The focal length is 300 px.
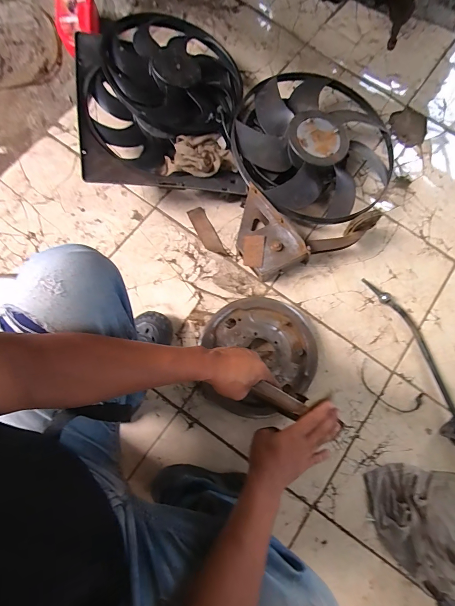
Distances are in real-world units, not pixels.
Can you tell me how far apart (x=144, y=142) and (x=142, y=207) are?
6.41 inches

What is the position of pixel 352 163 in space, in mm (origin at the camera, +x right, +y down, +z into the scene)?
(379, -411, 941)

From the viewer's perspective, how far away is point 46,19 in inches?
39.39

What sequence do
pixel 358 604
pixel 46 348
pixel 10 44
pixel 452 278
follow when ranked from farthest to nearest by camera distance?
pixel 10 44, pixel 452 278, pixel 358 604, pixel 46 348

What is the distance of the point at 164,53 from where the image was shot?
89.5 cm

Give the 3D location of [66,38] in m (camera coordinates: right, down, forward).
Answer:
(-0.442, -0.720, 0.945)

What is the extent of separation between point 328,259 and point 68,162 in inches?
30.23

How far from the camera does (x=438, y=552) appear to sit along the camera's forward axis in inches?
23.51

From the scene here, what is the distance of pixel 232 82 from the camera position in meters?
0.909

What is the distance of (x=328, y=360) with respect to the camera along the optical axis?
0.777 m

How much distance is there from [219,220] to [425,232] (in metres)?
0.600

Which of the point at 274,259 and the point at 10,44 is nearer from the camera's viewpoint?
the point at 274,259

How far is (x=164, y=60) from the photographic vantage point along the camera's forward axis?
35.09 inches

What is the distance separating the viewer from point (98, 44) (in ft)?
2.773

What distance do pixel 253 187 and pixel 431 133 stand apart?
24.14 inches

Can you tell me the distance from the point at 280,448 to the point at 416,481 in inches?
19.89

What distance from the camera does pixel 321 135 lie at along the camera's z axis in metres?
0.841

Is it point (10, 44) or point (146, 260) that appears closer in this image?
point (146, 260)

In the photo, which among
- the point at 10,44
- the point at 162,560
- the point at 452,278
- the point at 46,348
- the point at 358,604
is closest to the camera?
the point at 46,348

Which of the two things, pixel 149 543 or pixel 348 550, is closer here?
pixel 149 543

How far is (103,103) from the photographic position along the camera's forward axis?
34.57 inches

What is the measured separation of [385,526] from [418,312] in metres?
0.550

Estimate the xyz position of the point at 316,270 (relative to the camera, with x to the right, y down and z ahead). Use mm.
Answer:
(252, -84, 849)
